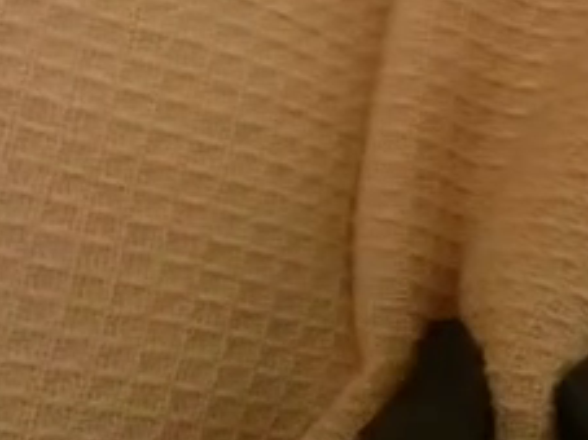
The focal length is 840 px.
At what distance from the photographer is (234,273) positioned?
101mm

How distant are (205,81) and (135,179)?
14 millimetres

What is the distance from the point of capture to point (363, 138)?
10.8cm

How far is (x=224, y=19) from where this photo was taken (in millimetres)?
102

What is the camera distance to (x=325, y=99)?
106 mm

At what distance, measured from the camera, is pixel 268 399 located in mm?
103

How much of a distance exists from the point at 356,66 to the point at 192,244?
0.100 ft

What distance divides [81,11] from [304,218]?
0.112 feet

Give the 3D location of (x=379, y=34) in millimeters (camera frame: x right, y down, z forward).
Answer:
(11, -24, 108)

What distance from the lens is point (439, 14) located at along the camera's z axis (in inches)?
3.94

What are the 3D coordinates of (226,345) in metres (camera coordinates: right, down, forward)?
(-0.008, 0.015, 0.101)

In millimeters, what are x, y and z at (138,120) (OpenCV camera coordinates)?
(-17, -11, 99)

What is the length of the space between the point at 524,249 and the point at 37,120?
0.180ft

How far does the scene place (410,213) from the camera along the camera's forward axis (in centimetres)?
10.0

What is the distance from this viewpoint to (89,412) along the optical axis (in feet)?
0.32

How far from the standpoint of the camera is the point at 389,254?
0.10 m
